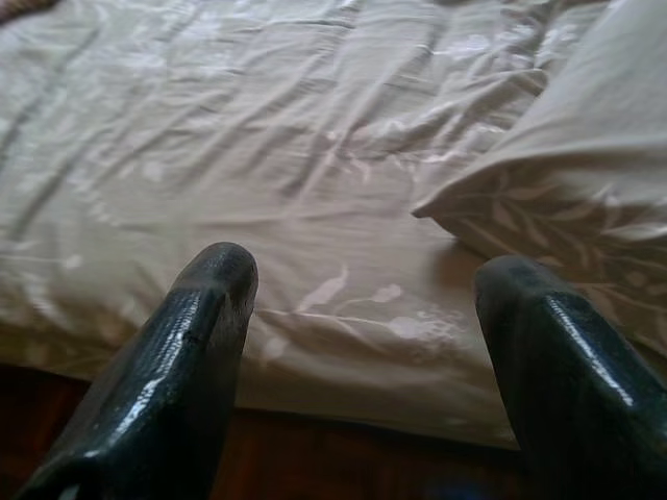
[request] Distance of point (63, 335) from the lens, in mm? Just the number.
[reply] 492
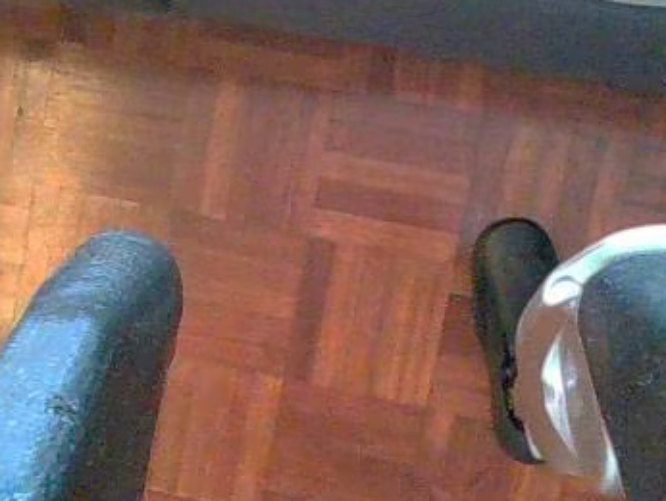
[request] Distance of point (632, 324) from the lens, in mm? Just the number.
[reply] 91
